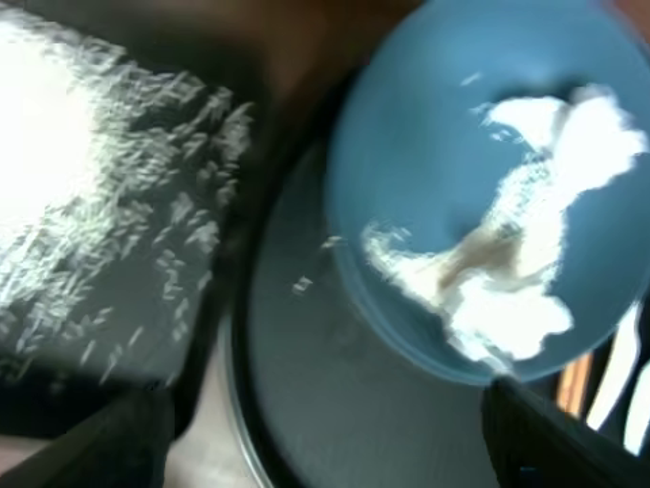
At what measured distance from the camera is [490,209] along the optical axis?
0.869ft

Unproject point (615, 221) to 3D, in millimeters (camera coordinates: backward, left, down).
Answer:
(-258, -173, -13)

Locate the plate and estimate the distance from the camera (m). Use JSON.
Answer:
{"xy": [436, 122], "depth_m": 0.251}

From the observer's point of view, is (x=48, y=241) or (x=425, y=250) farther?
(x=425, y=250)

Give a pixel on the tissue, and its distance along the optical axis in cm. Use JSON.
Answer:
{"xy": [530, 216], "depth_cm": 27.1}

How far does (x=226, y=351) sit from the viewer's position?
235 mm

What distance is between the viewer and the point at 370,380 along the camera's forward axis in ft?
0.86

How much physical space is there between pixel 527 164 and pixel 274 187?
0.15 m

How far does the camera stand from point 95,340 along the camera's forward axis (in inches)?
8.80

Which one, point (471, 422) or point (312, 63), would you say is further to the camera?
point (471, 422)

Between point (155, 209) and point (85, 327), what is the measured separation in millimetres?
69

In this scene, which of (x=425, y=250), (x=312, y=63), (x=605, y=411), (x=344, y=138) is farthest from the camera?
(x=605, y=411)

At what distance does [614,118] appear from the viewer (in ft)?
0.78

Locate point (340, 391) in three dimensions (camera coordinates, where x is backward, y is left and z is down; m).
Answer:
(-0.257, -0.009, 0.086)

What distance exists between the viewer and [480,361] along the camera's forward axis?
0.768ft

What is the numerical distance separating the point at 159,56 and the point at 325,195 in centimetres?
10.8

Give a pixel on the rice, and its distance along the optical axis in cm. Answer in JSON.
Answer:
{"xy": [15, 176], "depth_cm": 20.6}

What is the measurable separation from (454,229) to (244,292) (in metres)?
0.13

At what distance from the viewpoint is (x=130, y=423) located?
0.08 meters

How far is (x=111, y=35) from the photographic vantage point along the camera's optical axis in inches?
8.25
